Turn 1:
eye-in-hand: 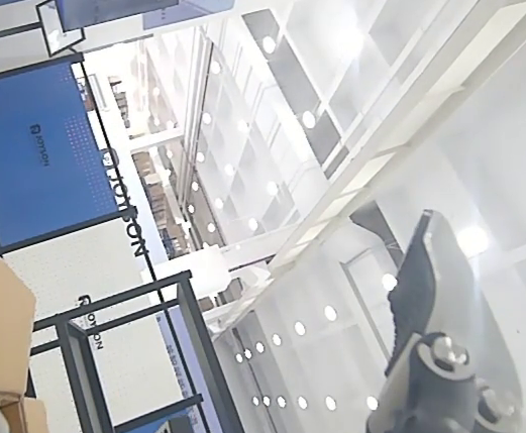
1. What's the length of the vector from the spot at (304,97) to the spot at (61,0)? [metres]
approx. 3.36 meters
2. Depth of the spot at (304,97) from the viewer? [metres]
approx. 5.60 meters
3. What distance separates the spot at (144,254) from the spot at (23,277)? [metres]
approx. 0.85 meters
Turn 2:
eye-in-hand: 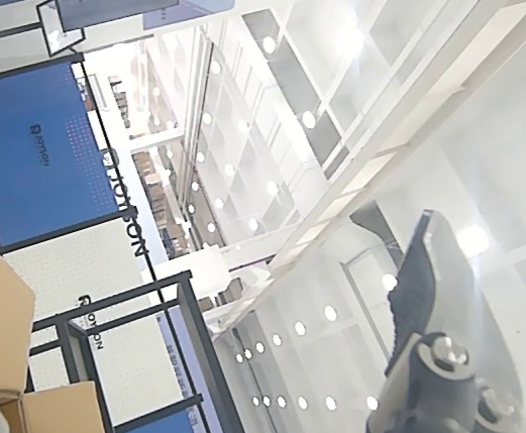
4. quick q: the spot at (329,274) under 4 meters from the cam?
no
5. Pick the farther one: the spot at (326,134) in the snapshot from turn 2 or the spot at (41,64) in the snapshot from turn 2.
the spot at (326,134) in the snapshot from turn 2
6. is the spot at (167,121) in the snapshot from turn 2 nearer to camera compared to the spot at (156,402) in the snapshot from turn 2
no
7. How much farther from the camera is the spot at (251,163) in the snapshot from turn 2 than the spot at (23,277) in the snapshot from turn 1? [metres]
2.98 meters
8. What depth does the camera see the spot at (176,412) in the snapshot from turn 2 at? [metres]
approx. 3.08 meters
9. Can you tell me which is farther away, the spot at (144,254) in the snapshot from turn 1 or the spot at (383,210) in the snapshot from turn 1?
the spot at (383,210) in the snapshot from turn 1
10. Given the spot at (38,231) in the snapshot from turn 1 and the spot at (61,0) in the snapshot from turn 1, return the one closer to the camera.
the spot at (61,0) in the snapshot from turn 1
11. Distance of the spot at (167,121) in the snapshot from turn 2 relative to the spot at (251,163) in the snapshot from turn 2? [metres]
approx. 1.22 meters
